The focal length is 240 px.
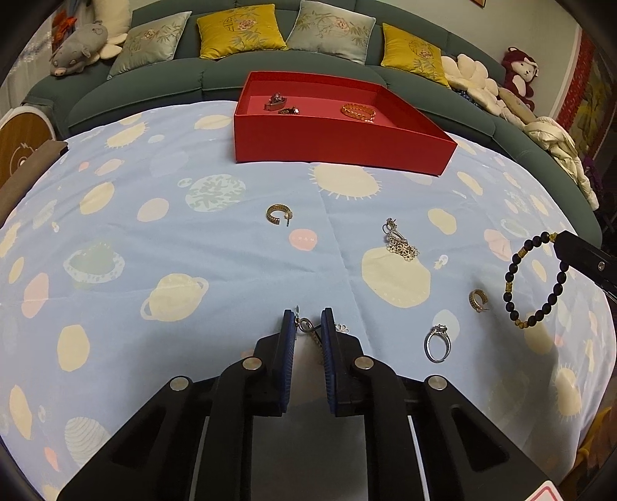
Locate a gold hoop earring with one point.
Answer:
(278,214)

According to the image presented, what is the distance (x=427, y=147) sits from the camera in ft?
0.709

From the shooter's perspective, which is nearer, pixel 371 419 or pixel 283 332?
pixel 371 419

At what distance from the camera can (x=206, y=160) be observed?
20.7 centimetres

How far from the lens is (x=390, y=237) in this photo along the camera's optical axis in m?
0.176

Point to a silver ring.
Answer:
(437,343)

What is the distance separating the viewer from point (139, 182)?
0.590 feet

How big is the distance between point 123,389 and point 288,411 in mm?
93

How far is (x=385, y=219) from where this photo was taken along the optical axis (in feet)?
0.619

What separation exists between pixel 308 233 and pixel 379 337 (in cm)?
8.5

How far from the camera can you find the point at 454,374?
0.387 ft

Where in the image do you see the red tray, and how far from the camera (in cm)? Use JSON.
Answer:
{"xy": [339, 142], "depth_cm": 20.5}

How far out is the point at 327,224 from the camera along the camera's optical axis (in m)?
0.175

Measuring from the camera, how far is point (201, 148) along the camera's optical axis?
21.9cm

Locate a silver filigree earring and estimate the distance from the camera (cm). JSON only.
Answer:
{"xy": [306, 325], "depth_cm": 12.8}

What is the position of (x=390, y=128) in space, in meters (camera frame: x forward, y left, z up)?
(0.196, -0.077, 0.125)

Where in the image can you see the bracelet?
(509, 277)

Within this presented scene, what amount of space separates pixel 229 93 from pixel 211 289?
0.837 metres

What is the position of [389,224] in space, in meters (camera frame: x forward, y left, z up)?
(0.185, -0.064, 0.028)

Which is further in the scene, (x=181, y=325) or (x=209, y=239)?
(x=209, y=239)

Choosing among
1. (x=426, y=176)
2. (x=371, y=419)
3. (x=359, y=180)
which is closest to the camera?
(x=371, y=419)

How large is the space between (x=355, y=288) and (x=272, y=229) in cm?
7.0
